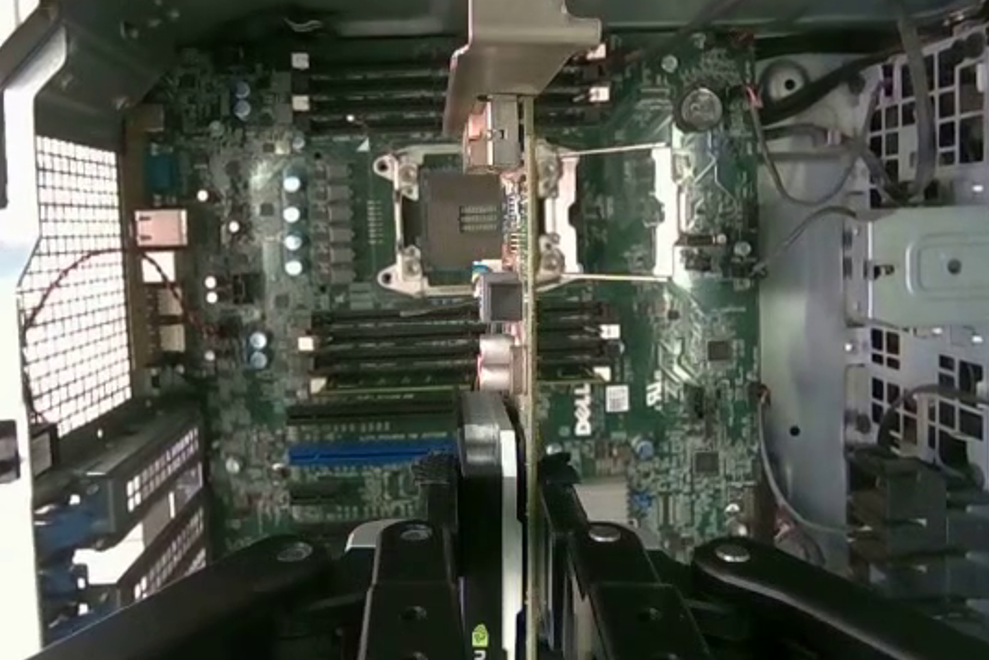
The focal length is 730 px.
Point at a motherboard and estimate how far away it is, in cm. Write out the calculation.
Position in the image: (339, 240)
Endpoints: (152, 292), (755, 294)
Size in the image = √((755 − 152)² + (294 − 292)²) = 603 px
Physical size ≈ 30.1 cm
Distance = focal length × physical size ÷ size in the image = 730 × 30.1 ÷ 603 = 36.4 cm
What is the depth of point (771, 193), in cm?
37.4
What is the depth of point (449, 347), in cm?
36.7
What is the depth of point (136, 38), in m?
0.284
